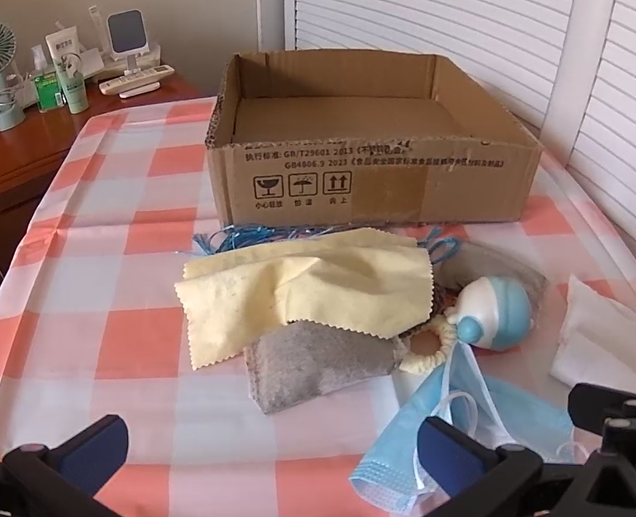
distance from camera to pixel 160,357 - 256 millimetres
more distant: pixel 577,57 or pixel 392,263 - pixel 577,57
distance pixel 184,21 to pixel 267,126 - 692 millimetres
